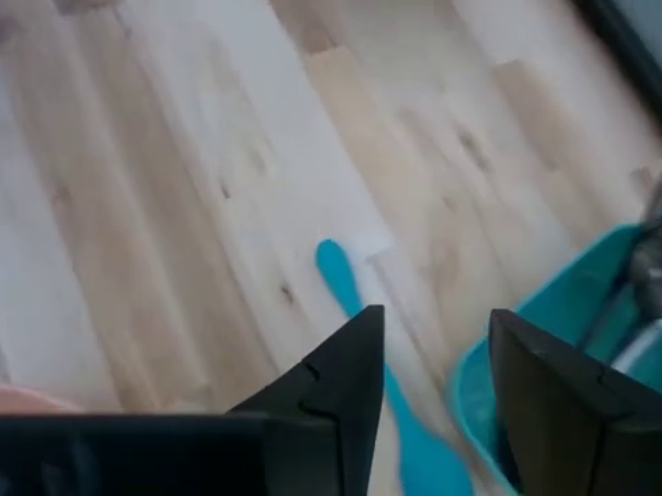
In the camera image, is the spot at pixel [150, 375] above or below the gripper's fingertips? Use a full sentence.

The spot at pixel [150, 375] appears below the gripper's fingertips in the camera image.

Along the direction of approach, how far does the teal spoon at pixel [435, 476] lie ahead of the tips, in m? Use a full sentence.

The remaining forward travel before the fingers are even with the teal spoon at pixel [435, 476] is 0.094 m.

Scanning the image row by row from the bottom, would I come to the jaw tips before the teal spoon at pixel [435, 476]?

No.

